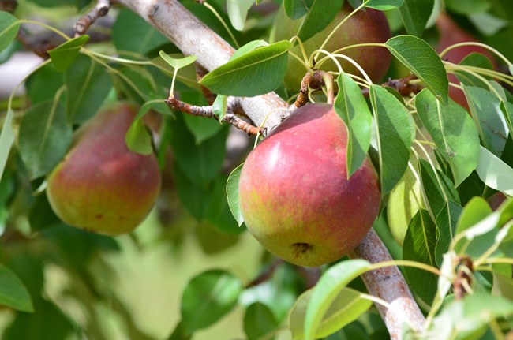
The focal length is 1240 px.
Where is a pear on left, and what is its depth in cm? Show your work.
Location: (105, 176)
Edges: (94, 231), (117, 102)
Size in the image = √((117 − 94)² + (231 − 102)²) = 131 px
Physical size ≈ 9.0 cm
Distance from the camera = focal length × physical size ÷ size in the image = 1240 × 9.0 ÷ 131 = 85.2 cm
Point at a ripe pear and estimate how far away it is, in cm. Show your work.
Location: (308, 189)
Edges: (298, 109), (316, 265)
Size in the image = √((316 − 298)² + (265 − 109)²) = 157 px
Physical size ≈ 7.8 cm
Distance from the camera = focal length × physical size ÷ size in the image = 1240 × 7.8 ÷ 157 = 61.6 cm
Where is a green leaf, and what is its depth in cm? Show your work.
Location: (391, 136)
Edges: (386, 90), (393, 188)
Size in the image = √((393 − 386)² + (188 − 90)²) = 98 px
Physical size ≈ 4.9 cm
Distance from the camera = focal length × physical size ÷ size in the image = 1240 × 4.9 ÷ 98 = 62.0 cm
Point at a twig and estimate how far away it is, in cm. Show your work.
Location: (211, 114)
Edges: (166, 99), (263, 129)
Size in the image = √((263 − 166)² + (129 − 99)²) = 102 px
Physical size ≈ 5.6 cm
Distance from the camera = focal length × physical size ÷ size in the image = 1240 × 5.6 ÷ 102 = 68.1 cm
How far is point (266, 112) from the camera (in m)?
0.675
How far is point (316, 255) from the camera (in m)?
0.631
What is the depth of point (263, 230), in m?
0.620
